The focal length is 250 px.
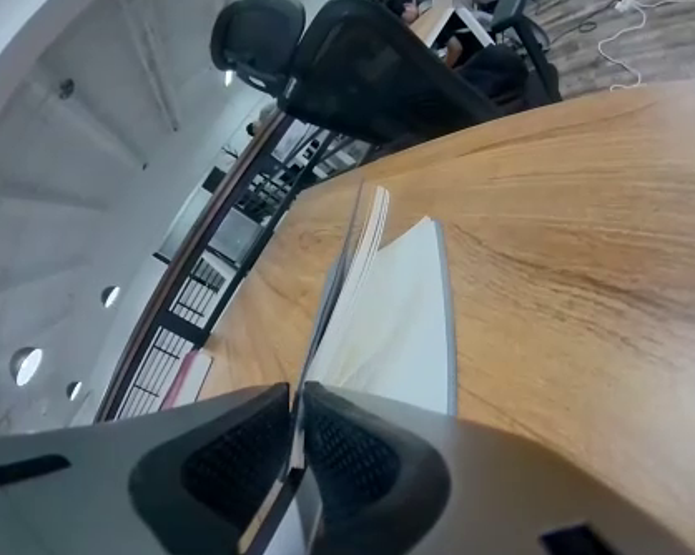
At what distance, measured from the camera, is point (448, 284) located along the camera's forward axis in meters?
0.189

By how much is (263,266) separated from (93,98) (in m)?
3.925

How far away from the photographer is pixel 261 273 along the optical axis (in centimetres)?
63.2

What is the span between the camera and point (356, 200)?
0.406 meters

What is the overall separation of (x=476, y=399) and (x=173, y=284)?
0.868 meters

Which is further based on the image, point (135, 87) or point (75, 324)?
point (75, 324)

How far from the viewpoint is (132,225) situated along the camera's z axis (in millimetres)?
4014

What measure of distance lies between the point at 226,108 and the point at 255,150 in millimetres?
5665

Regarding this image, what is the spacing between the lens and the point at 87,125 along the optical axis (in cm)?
194.1

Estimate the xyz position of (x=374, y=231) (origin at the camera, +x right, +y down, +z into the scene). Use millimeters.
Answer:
(35, -56, 311)

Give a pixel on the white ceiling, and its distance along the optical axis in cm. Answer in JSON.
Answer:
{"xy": [100, 80], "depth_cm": 165.5}

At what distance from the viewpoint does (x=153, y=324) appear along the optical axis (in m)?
0.697

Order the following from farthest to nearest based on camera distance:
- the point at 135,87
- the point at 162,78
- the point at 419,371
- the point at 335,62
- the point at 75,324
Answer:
the point at 75,324, the point at 162,78, the point at 135,87, the point at 335,62, the point at 419,371

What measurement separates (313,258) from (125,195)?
5507 mm

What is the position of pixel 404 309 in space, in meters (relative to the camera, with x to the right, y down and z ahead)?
(0.046, 0.026, 0.204)

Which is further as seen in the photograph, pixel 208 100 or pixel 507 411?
pixel 208 100

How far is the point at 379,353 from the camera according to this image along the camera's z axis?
19.5 cm

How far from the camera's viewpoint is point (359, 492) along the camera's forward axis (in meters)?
0.072
